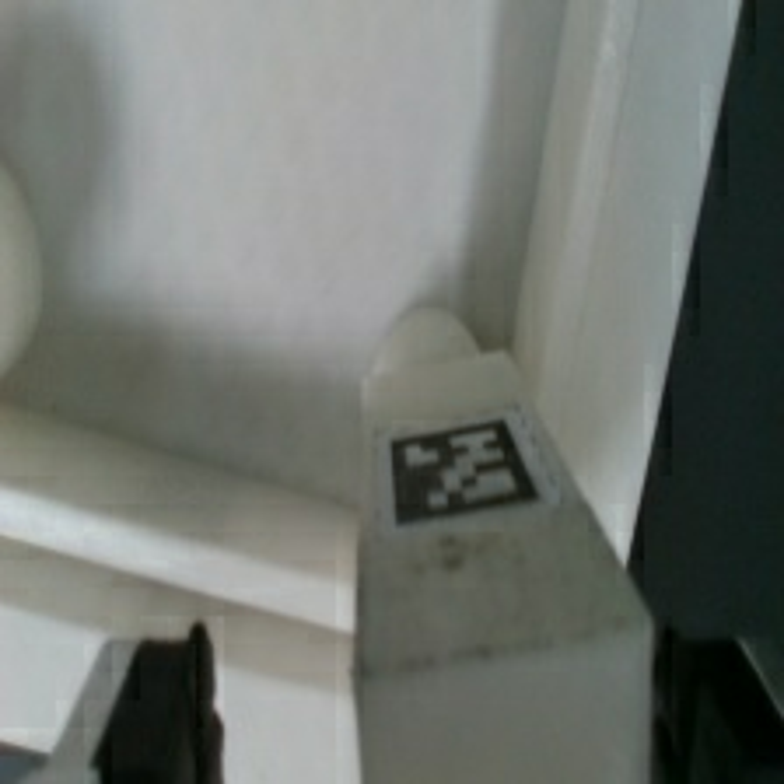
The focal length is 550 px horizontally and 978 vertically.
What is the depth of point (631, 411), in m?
0.121
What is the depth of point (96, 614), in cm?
12.6
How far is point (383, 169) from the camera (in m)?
0.134
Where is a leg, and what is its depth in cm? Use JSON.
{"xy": [456, 474], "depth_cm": 8.4}
